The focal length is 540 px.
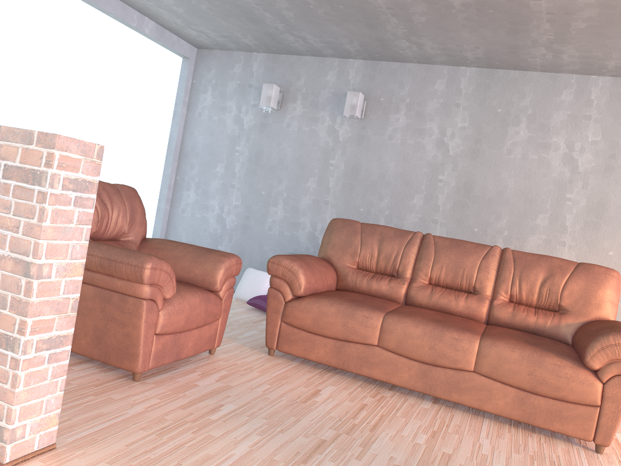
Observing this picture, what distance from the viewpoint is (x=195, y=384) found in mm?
2714

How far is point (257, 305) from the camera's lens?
482cm

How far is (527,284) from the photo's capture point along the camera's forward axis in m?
3.57

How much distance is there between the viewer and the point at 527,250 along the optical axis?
14.9ft

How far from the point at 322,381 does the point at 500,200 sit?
96.2 inches

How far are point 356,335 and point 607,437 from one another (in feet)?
4.60

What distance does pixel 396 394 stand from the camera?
3154 mm

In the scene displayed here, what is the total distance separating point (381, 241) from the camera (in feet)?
13.0

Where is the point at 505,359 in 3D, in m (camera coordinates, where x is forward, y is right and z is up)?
(2.92, 1.06, -0.69)

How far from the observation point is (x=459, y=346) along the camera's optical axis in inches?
119

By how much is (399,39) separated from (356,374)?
8.79 feet

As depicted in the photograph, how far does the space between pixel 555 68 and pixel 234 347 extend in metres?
3.37

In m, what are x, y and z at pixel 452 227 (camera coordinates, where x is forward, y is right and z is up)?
(4.76, 1.25, 0.05)

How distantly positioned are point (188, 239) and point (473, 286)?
3210 mm

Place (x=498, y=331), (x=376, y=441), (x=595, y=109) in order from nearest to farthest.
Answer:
(x=376, y=441) < (x=498, y=331) < (x=595, y=109)

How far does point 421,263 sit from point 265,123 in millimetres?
2457

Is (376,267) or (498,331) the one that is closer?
(498,331)

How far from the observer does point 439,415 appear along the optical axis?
9.58ft

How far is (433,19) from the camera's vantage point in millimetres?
3843

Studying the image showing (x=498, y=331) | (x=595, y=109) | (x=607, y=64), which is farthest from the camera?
(x=595, y=109)

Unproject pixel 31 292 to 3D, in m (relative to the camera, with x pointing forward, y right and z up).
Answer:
(1.65, -0.86, -0.18)

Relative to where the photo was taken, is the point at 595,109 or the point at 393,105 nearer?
the point at 595,109

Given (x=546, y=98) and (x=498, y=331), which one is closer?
(x=498, y=331)
